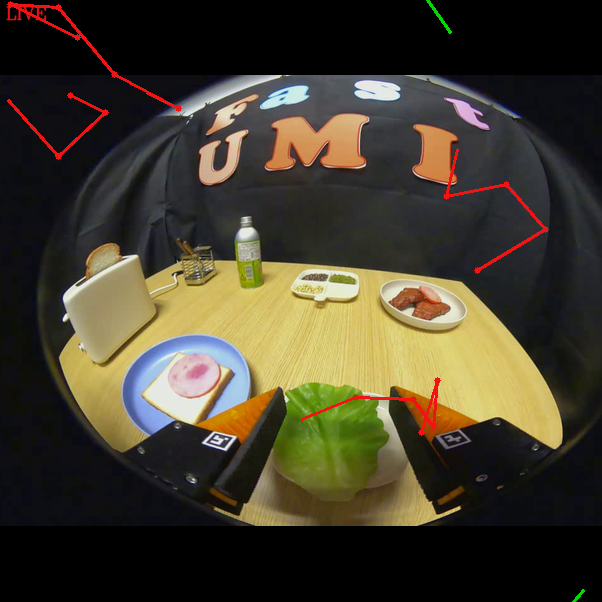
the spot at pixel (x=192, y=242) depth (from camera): 100 cm.
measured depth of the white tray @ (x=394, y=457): 13 cm.
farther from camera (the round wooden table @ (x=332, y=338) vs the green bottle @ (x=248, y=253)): The green bottle.
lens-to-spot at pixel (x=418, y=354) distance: 27 cm.
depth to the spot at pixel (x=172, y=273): 68 cm.
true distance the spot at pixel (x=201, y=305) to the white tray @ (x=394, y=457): 48 cm.
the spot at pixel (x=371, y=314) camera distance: 39 cm.
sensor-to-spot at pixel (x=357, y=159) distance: 50 cm.
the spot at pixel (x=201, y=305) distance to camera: 44 cm.
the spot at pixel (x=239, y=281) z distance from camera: 53 cm.
